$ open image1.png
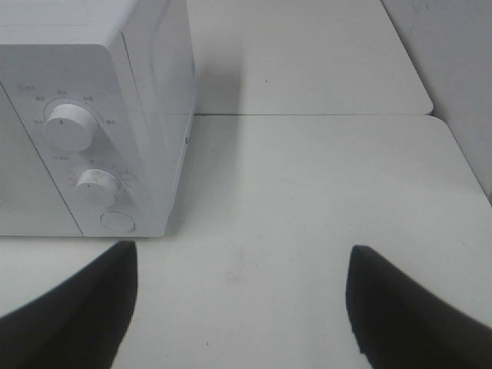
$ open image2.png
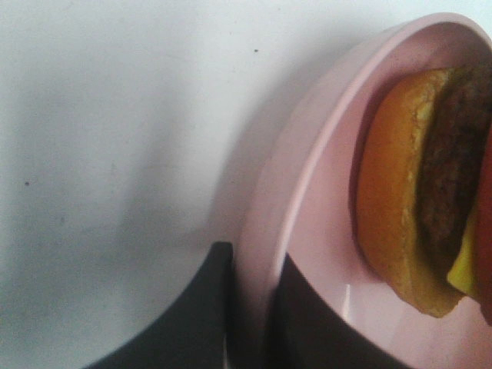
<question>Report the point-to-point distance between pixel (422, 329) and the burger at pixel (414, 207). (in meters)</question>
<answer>Roughly 0.087 m in a straight line.</answer>
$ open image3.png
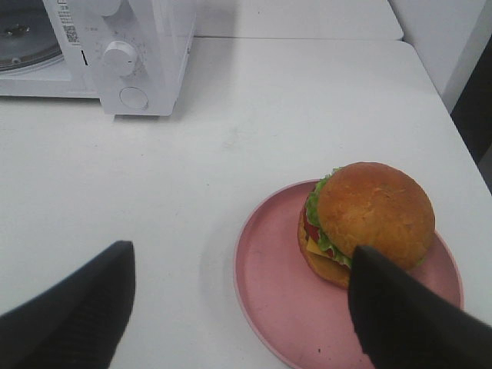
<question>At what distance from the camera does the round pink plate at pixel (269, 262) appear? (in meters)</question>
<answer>0.385 m or so.</answer>
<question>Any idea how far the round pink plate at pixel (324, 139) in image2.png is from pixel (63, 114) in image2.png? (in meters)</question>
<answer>My estimate is 0.071 m.</answer>
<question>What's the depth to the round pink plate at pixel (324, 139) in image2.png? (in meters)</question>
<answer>Depth: 0.094 m.</answer>
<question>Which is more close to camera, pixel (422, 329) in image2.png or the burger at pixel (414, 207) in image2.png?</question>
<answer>The burger at pixel (414, 207) in image2.png sits closer.</answer>
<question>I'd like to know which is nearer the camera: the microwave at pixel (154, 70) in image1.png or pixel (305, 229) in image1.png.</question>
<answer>Going with the microwave at pixel (154, 70) in image1.png.</answer>
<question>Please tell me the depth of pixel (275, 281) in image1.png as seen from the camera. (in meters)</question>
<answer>Somewhere near 0.411 m.</answer>
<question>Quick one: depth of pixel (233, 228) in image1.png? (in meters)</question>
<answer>0.463 m.</answer>
